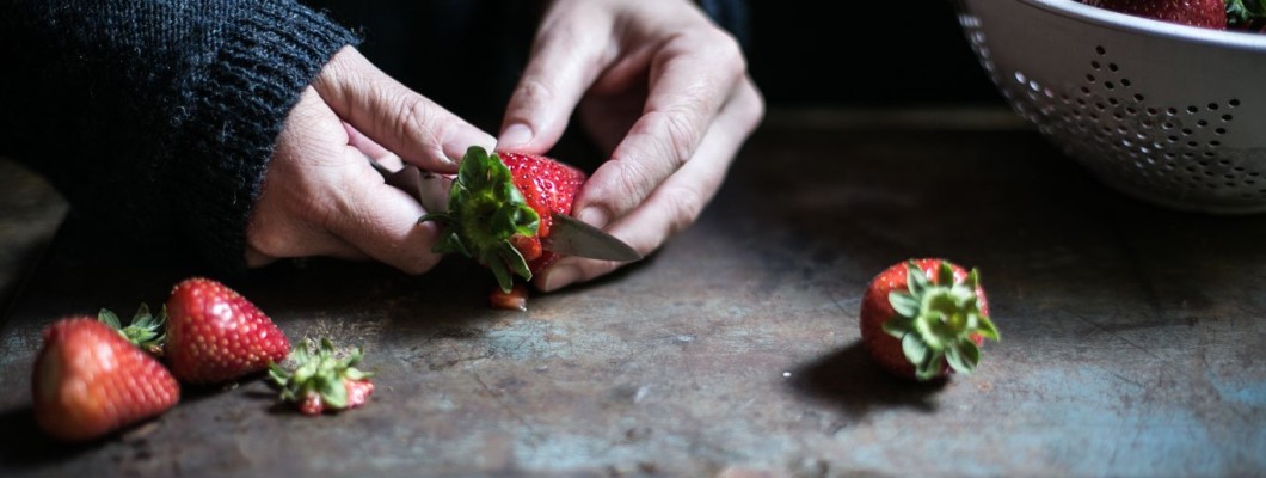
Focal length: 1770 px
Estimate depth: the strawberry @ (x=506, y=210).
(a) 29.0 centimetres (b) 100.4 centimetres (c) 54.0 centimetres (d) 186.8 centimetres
(c) 54.0 centimetres
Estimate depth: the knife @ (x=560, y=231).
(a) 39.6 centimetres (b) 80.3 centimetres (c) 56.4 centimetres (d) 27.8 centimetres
(c) 56.4 centimetres
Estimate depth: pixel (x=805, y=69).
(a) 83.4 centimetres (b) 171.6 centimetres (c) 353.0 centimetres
(a) 83.4 centimetres
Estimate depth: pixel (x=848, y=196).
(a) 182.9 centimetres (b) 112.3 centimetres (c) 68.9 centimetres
(c) 68.9 centimetres
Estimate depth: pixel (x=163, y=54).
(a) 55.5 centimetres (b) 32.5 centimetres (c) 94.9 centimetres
(a) 55.5 centimetres
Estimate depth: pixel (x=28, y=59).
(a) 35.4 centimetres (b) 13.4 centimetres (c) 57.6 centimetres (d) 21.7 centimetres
(c) 57.6 centimetres
